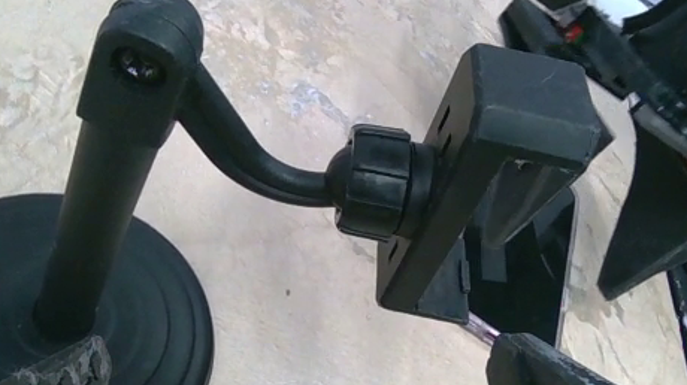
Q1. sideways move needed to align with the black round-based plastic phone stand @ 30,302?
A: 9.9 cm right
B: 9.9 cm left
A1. B

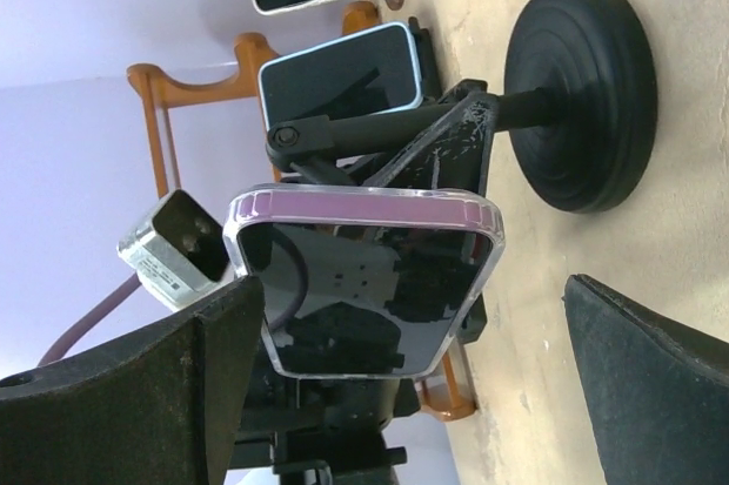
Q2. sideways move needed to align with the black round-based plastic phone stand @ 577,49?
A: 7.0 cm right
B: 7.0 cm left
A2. A

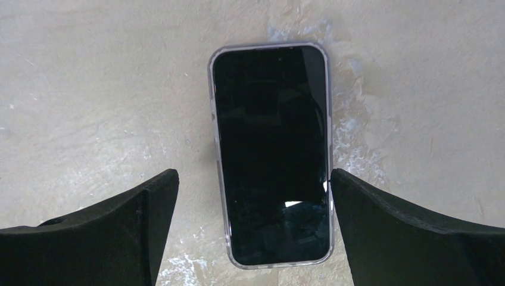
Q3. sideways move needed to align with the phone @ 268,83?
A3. 0.9 cm right.

